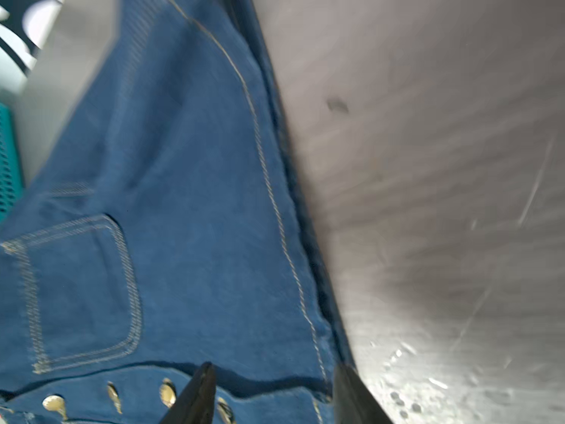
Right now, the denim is 14.8 centimetres from the gripper tips.
